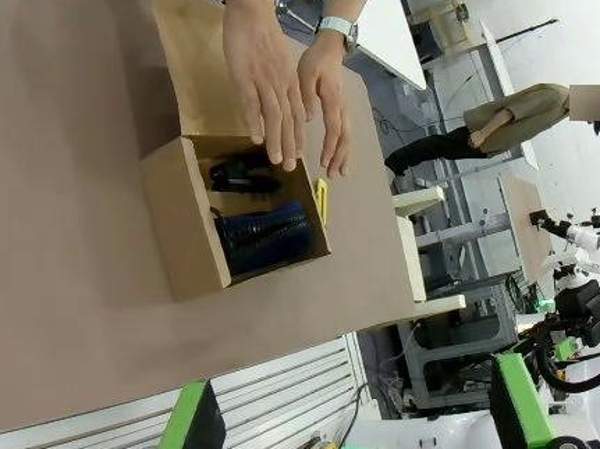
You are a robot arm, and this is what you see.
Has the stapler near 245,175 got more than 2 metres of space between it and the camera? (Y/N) N
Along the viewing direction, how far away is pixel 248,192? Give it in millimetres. 770 millimetres
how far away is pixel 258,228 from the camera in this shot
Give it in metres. 0.612 metres
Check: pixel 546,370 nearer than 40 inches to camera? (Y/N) Y
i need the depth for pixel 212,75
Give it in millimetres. 629 millimetres
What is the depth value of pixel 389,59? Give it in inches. 55.2 inches
